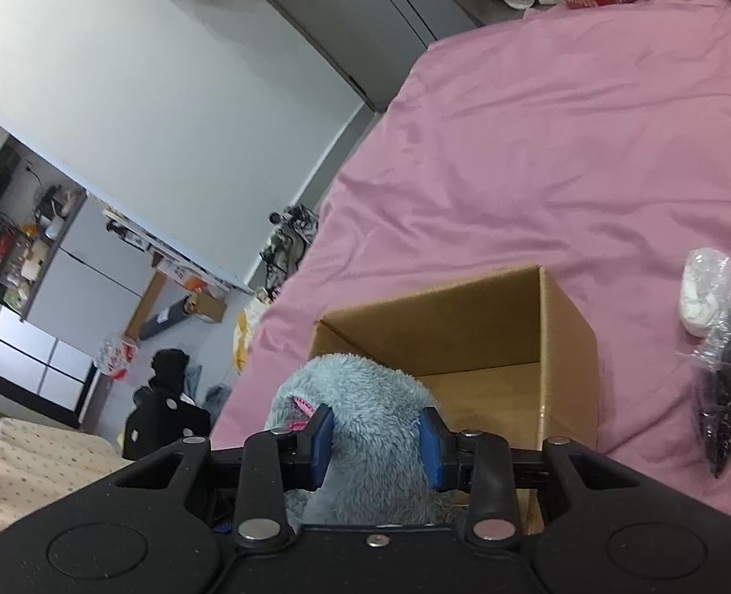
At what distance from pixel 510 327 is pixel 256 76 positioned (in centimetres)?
136.8

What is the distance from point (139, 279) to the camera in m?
2.15

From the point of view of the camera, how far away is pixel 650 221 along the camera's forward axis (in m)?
0.21

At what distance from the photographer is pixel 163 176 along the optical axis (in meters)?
1.11

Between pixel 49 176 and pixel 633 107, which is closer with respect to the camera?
pixel 633 107

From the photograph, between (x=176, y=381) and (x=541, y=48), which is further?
(x=176, y=381)

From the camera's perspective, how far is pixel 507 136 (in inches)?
13.52

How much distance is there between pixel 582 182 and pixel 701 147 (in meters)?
0.11

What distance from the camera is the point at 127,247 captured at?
2.05 meters

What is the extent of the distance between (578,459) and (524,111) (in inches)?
14.19

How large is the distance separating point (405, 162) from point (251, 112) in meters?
1.05

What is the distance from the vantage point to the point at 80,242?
184.6 centimetres

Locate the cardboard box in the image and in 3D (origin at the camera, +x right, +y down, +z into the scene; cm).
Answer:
(570,350), at (8.9, 2.3, 15.7)

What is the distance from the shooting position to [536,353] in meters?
0.22

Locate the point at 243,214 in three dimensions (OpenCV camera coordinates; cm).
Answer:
(-41.7, -28.6, 131.4)

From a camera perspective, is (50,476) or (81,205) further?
(81,205)

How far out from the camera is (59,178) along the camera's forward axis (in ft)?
6.20

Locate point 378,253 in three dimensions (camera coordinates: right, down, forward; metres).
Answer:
(0.012, -0.041, 0.379)
